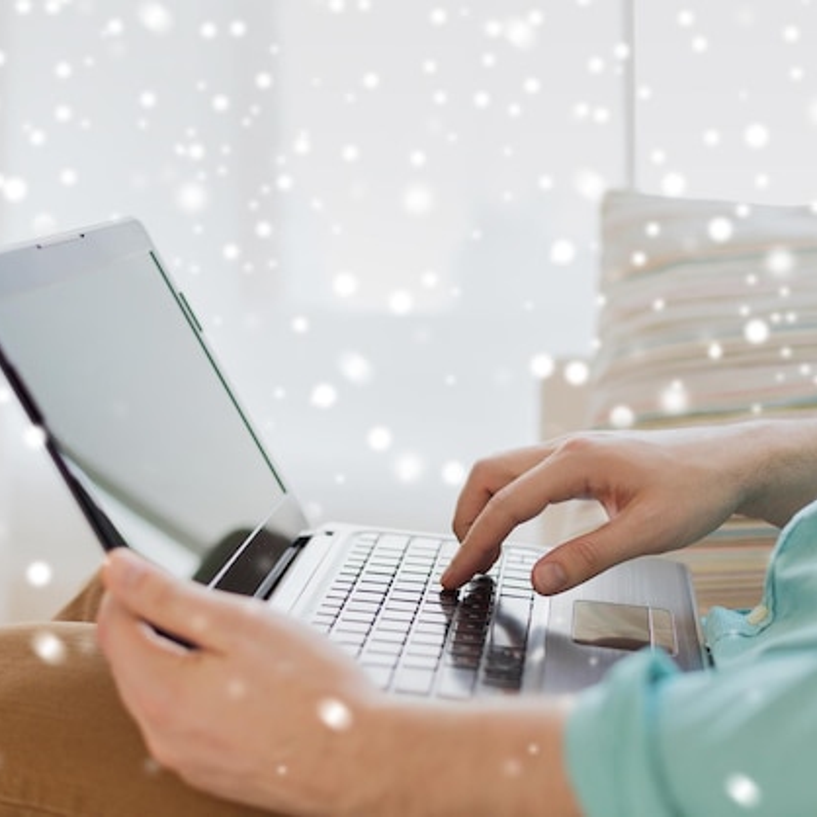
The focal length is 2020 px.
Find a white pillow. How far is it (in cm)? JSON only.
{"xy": [796, 305], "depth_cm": 140.6}
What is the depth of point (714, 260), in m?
1.44
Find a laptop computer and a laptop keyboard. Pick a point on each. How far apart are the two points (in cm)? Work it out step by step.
Laptop computer: at (243, 507), depth ~ 115.3 cm
Laptop keyboard: at (430, 616), depth ~ 106.2 cm
Gap across the image ~ 12.2 cm
Depth gap = 115.3 - 106.2 = 9.1 cm
Distance = sqrt(gap across the image**2 + depth gap**2) = sqrt(12.2**2 + 9.1**2) = 15.2 cm
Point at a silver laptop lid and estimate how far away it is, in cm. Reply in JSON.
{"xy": [135, 403], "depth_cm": 105.8}
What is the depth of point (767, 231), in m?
1.45
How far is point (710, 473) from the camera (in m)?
1.12
